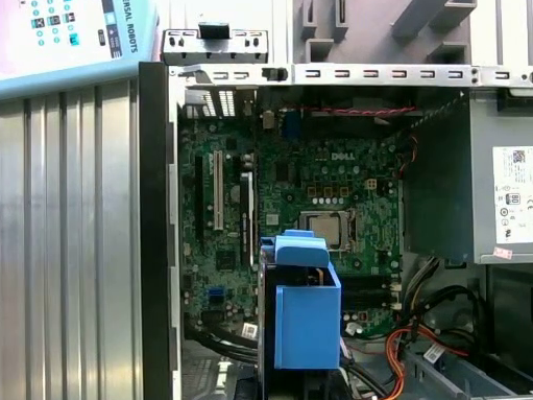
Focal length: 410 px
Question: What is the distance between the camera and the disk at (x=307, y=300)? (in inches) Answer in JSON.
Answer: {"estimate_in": 4.9}

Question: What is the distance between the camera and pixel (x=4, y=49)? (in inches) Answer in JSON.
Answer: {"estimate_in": 17.7}

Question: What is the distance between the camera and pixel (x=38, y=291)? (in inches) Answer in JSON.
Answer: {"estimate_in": 18.1}

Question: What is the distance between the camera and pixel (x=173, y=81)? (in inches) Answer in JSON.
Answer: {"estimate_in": 12.3}

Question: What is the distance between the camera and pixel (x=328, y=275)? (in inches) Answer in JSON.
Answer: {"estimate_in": 5.3}

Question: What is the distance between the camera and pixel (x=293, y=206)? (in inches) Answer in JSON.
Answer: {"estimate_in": 18.1}

